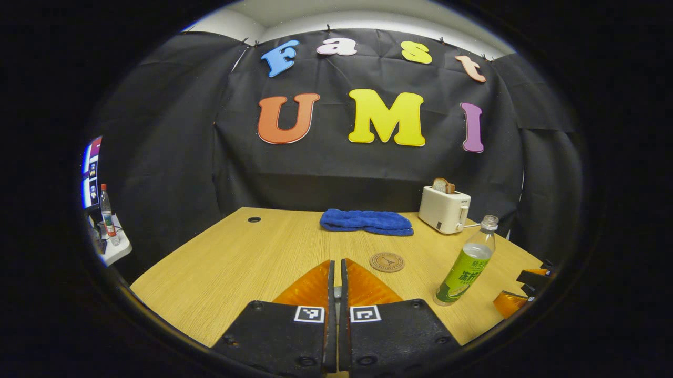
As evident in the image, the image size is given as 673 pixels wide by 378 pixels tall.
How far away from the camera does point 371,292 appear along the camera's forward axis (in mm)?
88

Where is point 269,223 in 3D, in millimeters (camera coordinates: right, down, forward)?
(-246, 132, 582)

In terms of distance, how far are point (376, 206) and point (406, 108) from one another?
1.712ft

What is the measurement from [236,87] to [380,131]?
2.801 ft

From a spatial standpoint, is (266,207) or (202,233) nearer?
(202,233)

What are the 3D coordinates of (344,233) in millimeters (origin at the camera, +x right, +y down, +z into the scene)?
(30, 152, 539)

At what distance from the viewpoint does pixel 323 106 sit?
0.67 m

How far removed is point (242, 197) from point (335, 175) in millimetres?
492

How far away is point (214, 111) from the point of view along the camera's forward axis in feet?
2.11

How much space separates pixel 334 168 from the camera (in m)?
0.69

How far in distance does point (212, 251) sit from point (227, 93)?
0.94 meters

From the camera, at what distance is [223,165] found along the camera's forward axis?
2.381ft

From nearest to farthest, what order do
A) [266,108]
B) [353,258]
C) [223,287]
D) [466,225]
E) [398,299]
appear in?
[398,299] → [223,287] → [353,258] → [466,225] → [266,108]

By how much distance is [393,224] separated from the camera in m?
0.54

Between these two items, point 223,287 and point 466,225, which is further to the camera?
point 466,225

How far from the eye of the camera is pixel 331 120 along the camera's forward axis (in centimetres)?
67.4

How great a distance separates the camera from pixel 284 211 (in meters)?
0.73

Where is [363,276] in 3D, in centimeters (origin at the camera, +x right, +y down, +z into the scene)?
(2.1, 7.2, 11.1)

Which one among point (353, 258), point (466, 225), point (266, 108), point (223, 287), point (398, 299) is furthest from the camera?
point (266, 108)

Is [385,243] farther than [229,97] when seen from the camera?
No

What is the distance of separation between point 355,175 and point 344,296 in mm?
624

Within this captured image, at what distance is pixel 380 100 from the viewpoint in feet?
2.06

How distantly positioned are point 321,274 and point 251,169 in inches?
29.47
